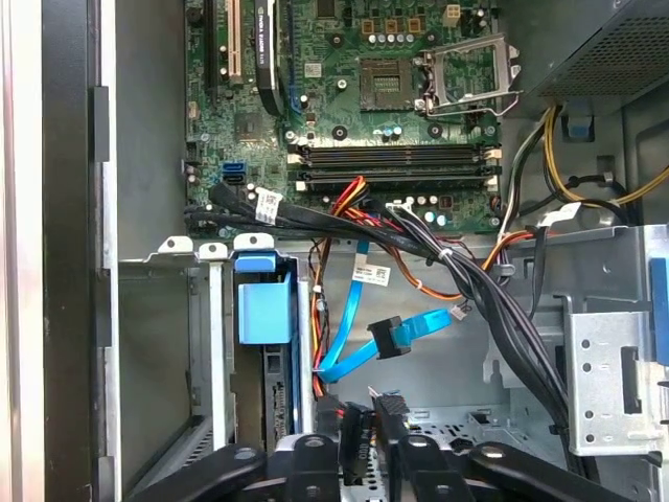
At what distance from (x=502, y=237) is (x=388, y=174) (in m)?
0.10

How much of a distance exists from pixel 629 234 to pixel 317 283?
16.9 centimetres

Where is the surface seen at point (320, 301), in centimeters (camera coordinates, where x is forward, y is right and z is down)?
(26.2, -0.7, 2.9)

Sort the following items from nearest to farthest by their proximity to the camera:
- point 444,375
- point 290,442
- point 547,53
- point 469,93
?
1. point 290,442
2. point 547,53
3. point 469,93
4. point 444,375

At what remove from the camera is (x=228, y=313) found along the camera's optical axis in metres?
0.19

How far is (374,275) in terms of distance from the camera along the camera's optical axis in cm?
27.9

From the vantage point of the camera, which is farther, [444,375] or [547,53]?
[444,375]

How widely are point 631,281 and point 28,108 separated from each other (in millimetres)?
442

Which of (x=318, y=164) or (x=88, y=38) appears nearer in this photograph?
(x=88, y=38)

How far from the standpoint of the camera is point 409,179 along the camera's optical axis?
0.963 feet

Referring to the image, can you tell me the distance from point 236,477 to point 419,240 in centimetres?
19.3

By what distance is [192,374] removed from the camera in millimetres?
329

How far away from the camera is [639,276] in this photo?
0.18 metres

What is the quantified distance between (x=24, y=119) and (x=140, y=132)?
0.611ft

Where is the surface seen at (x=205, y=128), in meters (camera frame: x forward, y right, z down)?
(0.323, -0.099, -0.100)

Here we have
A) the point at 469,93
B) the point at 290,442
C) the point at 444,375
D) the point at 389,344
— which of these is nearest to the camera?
the point at 290,442

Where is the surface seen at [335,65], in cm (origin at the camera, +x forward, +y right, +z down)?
(32.6, 0.2, -15.0)

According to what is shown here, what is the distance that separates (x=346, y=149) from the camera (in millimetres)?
316

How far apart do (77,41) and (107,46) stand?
0.01 m

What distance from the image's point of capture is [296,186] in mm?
322

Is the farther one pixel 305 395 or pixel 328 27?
pixel 328 27

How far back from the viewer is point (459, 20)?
1.071 feet

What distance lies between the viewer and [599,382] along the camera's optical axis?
0.18 m
